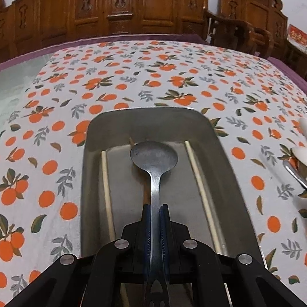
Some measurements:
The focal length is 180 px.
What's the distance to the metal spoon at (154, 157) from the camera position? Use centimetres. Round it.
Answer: The range from the camera to the metal spoon at (154, 157) is 16 cm.
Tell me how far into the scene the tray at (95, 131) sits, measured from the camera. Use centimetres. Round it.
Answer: The tray at (95, 131) lies at roughly 17 cm from the camera.
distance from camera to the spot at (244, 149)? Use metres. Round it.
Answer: Relative to the camera, the spot at (244, 149) sits at a depth of 0.23 m.
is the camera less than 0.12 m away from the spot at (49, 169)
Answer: nope
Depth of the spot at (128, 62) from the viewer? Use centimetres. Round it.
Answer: The distance between the lens and the spot at (128, 62) is 38 cm.
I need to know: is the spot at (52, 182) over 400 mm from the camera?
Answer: nope
